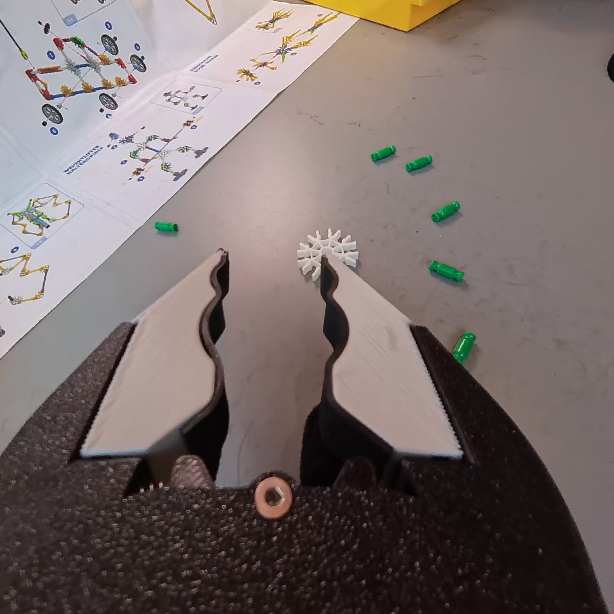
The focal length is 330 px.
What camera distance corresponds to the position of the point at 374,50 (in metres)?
0.325

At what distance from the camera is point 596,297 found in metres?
0.177

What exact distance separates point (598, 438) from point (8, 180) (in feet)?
1.458

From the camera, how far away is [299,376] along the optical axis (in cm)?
17.3

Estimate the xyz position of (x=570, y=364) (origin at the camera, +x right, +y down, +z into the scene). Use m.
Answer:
(0.119, 0.026, 0.163)

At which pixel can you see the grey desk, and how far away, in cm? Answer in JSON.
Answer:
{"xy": [521, 323], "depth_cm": 17.4}

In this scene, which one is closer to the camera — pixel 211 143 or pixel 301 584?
pixel 301 584

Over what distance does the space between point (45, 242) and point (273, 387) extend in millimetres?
229

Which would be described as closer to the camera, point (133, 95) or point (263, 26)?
point (133, 95)

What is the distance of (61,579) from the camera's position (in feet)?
0.140

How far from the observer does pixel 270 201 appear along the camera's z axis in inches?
9.41

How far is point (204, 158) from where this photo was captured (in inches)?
10.82

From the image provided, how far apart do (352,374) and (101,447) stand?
2.19 inches

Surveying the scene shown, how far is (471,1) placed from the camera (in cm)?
34.6

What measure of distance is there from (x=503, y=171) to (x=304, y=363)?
0.185 meters

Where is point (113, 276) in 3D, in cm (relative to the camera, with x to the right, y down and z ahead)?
(-14.0, -2.2, 22.1)

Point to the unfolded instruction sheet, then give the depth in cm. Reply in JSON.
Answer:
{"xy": [17, 71], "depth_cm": 25.2}

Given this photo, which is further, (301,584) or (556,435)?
(556,435)

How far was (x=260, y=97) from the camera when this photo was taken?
0.311m

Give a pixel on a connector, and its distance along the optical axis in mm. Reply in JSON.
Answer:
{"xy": [383, 153], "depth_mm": 241}
